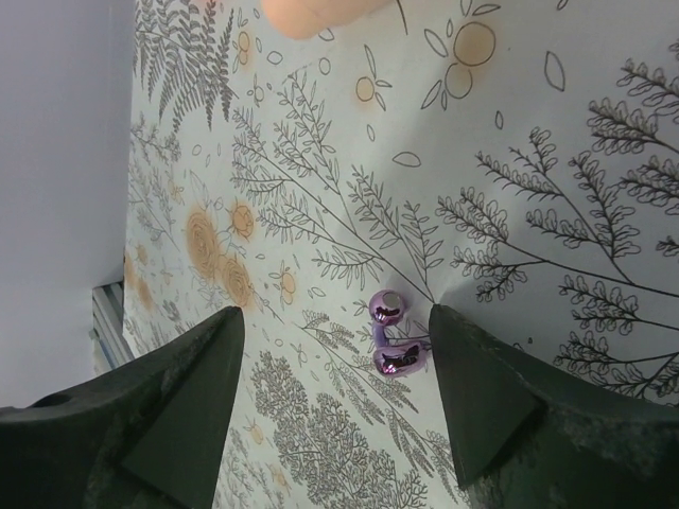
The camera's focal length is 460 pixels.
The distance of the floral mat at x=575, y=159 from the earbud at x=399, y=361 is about 8 centimeters.
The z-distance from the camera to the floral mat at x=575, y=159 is 11 centimeters.
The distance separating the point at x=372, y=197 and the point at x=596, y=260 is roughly 8 centimeters.
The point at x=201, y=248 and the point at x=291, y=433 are 12 centimeters apart.
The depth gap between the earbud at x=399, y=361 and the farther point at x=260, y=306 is 9 centimeters.
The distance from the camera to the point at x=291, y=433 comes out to 25 centimeters.
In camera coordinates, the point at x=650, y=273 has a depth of 10 centimeters.
